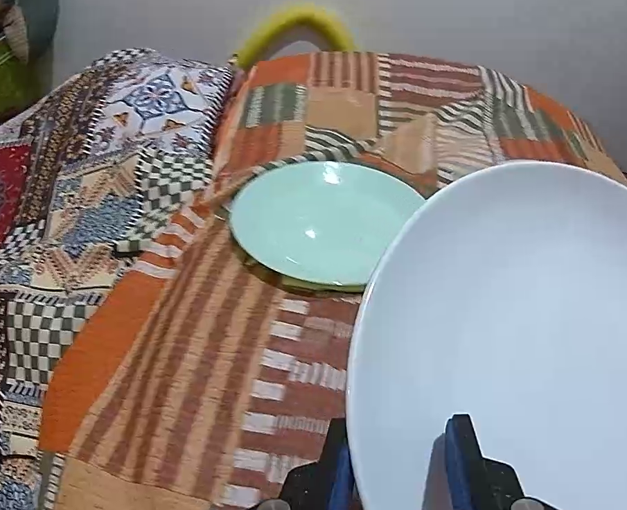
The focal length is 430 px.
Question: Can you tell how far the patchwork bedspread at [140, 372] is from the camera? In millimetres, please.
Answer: about 290mm

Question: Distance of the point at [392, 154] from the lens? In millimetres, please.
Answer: about 503mm

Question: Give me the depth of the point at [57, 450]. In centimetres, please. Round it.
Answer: about 24cm

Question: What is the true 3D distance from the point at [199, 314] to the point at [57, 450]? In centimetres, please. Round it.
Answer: about 15cm

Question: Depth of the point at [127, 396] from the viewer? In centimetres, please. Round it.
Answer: about 28cm

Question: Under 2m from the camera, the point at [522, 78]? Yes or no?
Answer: yes

